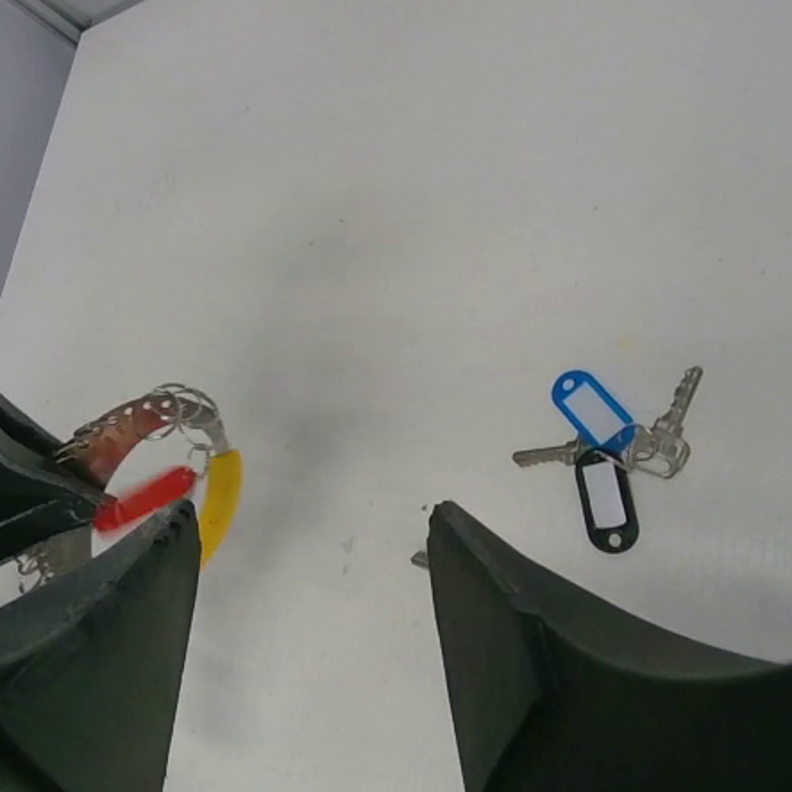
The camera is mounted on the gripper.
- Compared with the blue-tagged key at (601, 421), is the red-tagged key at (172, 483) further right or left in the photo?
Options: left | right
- left
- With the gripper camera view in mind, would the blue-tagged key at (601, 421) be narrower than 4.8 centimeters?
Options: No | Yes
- Yes
